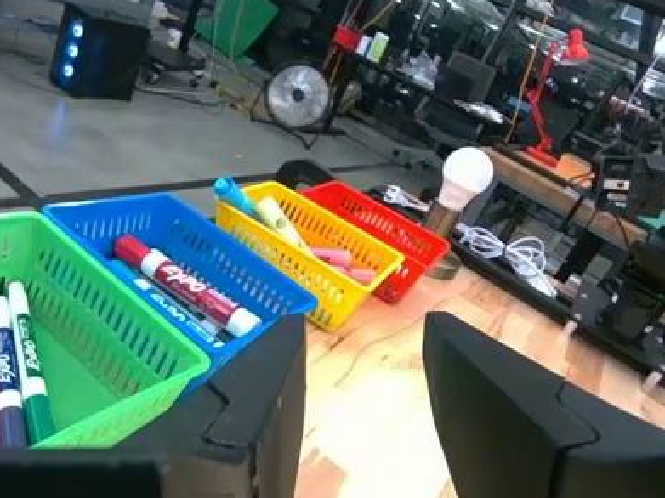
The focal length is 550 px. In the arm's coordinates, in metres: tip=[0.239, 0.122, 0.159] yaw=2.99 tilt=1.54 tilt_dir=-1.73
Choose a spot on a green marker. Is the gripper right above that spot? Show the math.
Green marker: at (34, 393)
Spot straight below the gripper: below the picture
Gap right in the picture ≈ -0.102 m
Gap up in the picture ≈ 0.125 m
Picture right, in the arm's axes = (cos(yaw), sin(yaw)) = (cos(2.99), sin(2.99)) = (-0.989, 0.151)
Picture up, in the arm's axes = (-sin(yaw), cos(yaw)) = (-0.151, -0.989)
Move = gap right × picture right + gap up × picture up = -0.102 × (-0.989, 0.151) + 0.125 × (-0.151, -0.989) = (0.082, -0.139) m
Goal = tip + move = (0.239, 0.122) + (0.082, -0.139) = (0.321, -0.017) m
Length of the move = √(0.082² + (-0.139)²) = 0.161 m
Lined up (within 0.02 m)? 0.161 ≥ 0.02, so no
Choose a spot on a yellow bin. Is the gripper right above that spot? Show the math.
Yellow bin: at (325, 232)
Spot straight below the gripper: below the picture
Gap right in the picture ≈ 0.039 m
Gap up in the picture ≈ 0.409 m
Picture right, in the arm's axes = (cos(yaw), sin(yaw)) = (cos(2.99), sin(2.99)) = (-0.989, 0.151)
Picture up, in the arm's axes = (-sin(yaw), cos(yaw)) = (-0.151, -0.989)
Move = gap right × picture right + gap up × picture up = 0.039 × (-0.989, 0.151) + 0.409 × (-0.151, -0.989) = (-0.100, -0.399) m
Goal = tip + move = (0.239, 0.122) + (-0.100, -0.399) = (0.139, -0.277) m
Length of the move = √((-0.100)² + (-0.399)²) = 0.411 m
Lined up (within 0.02 m)? 0.411 ≥ 0.02, so no
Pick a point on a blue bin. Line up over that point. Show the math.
Blue bin: at (155, 216)
Spot straight below the gripper: below the picture
Gap right in the picture ≈ -0.100 m
Gap up in the picture ≈ 0.294 m
Picture right, in the arm's axes = (cos(yaw), sin(yaw)) = (cos(2.99), sin(2.99)) = (-0.989, 0.151)
Picture up, in the arm's axes = (-sin(yaw), cos(yaw)) = (-0.151, -0.989)
Move = gap right × picture right + gap up × picture up = -0.100 × (-0.989, 0.151) + 0.294 × (-0.151, -0.989) = (0.055, -0.306) m
Goal = tip + move = (0.239, 0.122) + (0.055, -0.306) = (0.294, -0.184) m
Length of the move = √(0.055² + (-0.306)²) = 0.311 m
Lined up to begin with (within 0.02 m)? 0.311 ≥ 0.02, so no
